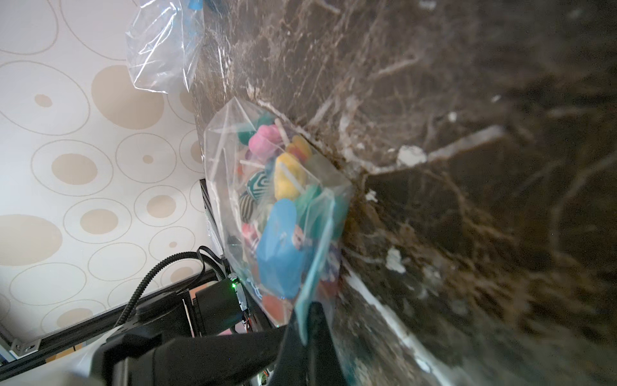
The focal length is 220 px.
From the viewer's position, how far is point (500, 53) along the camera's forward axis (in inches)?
1.90

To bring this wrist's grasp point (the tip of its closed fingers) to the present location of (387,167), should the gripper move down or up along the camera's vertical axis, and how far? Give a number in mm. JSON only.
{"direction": "up", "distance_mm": 59}

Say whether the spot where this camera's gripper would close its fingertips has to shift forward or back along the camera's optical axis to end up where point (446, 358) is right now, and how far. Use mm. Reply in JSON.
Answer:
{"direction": "back", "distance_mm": 19}

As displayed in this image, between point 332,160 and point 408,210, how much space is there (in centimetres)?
4.2

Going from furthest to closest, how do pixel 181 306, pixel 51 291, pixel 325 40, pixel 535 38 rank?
pixel 51 291 > pixel 181 306 > pixel 325 40 > pixel 535 38

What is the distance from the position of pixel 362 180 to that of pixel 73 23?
19.99 inches

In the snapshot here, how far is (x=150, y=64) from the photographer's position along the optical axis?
0.743 ft

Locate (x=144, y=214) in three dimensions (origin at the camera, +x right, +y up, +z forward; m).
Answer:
(-0.372, -0.049, 0.495)

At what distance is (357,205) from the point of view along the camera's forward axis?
96 mm

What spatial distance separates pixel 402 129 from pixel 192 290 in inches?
13.92

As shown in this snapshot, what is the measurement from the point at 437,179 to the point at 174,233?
62.6 centimetres

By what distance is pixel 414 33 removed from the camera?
0.203 ft

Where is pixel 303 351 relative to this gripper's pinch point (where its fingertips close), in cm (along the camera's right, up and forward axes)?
(-0.2, 0.3, -2.7)

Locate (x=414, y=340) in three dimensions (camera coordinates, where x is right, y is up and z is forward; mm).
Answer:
(43, -55, 86)

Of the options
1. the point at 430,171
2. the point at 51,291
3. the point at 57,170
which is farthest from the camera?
the point at 51,291

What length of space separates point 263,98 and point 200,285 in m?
0.296

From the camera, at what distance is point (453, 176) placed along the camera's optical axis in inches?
2.42

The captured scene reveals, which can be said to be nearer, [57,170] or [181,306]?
[181,306]

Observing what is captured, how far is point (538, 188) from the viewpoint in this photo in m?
0.048

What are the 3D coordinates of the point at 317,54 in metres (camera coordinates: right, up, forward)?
(0.005, 0.057, 0.097)

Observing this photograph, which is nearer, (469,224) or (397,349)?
(469,224)

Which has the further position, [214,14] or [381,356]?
[214,14]

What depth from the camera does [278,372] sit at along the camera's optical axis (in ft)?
0.199

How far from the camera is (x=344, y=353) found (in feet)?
0.440

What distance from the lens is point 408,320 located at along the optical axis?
0.086m

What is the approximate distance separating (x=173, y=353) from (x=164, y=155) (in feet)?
1.537

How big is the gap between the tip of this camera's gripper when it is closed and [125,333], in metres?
0.100
